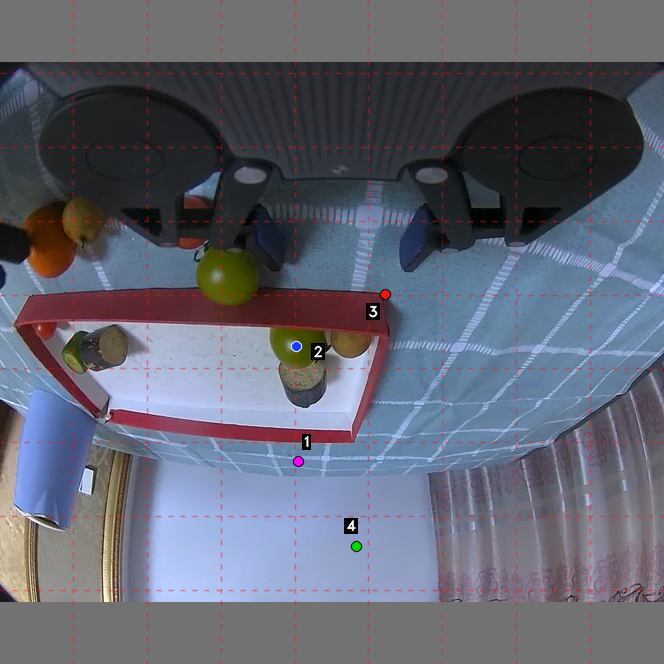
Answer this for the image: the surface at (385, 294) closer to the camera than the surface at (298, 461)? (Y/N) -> Y.
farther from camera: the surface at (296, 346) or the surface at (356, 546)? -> The surface at (356, 546).
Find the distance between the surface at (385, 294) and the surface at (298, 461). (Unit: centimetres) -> Approximately 40.6 centimetres.
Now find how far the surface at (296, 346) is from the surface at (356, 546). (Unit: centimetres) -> Approximately 111.0 centimetres.
